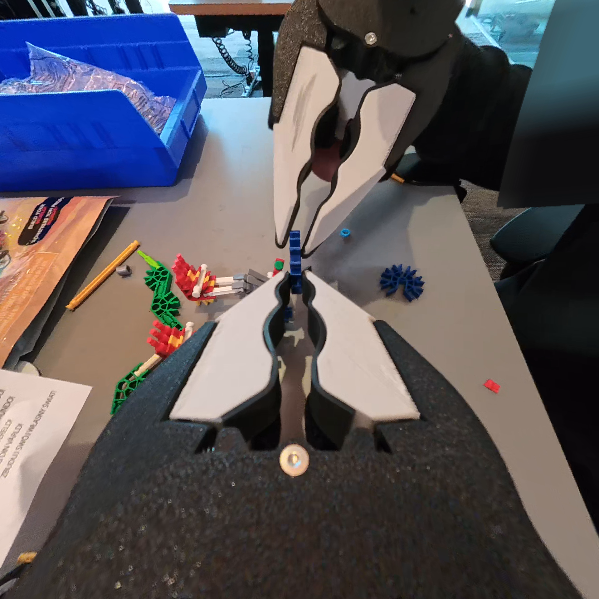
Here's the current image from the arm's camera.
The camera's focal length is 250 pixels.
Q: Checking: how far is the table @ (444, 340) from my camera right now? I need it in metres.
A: Approx. 0.205 m
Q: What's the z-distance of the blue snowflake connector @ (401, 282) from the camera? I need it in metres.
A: Approx. 0.229 m
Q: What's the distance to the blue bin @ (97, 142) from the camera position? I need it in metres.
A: Approx. 0.256 m
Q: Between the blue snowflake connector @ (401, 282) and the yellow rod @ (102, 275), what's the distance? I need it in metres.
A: Approx. 0.282 m
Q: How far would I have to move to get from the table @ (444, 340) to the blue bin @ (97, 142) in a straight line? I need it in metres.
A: Approx. 0.381 m
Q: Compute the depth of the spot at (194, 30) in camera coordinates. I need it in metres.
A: Approx. 2.561 m
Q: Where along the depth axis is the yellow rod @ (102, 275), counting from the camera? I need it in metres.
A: Approx. 0.240 m
